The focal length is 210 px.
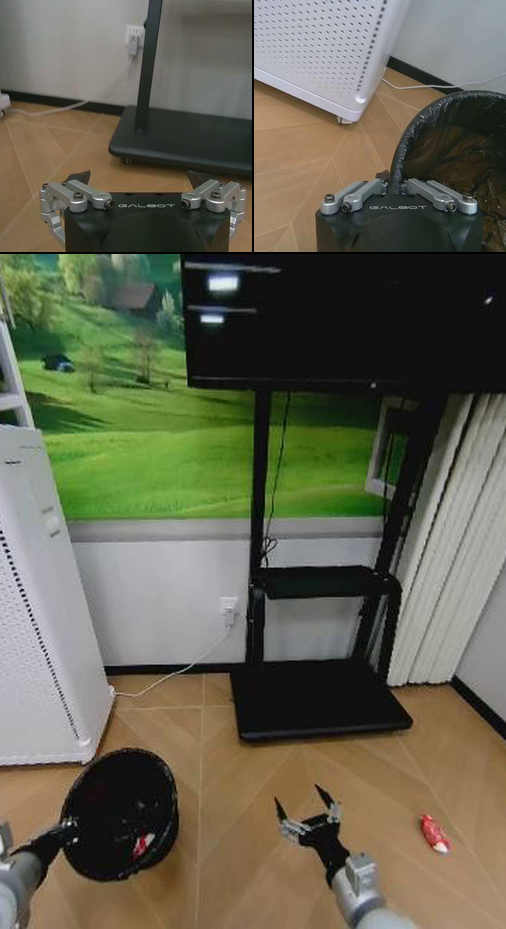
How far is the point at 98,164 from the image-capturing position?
2.262 feet

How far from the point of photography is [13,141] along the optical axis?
2.572ft

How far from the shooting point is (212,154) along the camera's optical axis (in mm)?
646

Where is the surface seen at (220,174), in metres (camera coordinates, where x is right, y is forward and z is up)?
(0.325, 0.694, -0.165)

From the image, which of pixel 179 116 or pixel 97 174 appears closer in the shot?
pixel 97 174

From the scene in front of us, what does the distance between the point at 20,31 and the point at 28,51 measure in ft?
0.306

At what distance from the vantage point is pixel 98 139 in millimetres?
848

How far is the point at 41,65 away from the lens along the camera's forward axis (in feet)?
3.514

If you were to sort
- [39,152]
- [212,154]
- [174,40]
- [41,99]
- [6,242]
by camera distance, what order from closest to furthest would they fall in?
[6,242] → [212,154] → [39,152] → [174,40] → [41,99]

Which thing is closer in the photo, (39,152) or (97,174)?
(97,174)

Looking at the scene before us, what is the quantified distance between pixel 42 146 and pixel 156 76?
0.586 metres

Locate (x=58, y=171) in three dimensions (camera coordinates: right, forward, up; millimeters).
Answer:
(-210, 642, -142)

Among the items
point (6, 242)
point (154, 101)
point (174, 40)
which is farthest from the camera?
point (154, 101)

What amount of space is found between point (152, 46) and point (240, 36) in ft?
1.472

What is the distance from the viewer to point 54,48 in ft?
3.349

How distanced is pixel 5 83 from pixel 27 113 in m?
0.277

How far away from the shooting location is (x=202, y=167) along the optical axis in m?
0.608

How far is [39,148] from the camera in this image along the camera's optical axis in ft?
2.468

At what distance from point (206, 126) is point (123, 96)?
43.1cm

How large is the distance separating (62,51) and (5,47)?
1.047 ft

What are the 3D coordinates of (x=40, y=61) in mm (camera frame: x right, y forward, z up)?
(-436, 1064, 329)

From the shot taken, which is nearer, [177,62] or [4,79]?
[177,62]

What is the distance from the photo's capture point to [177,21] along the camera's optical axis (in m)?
0.867
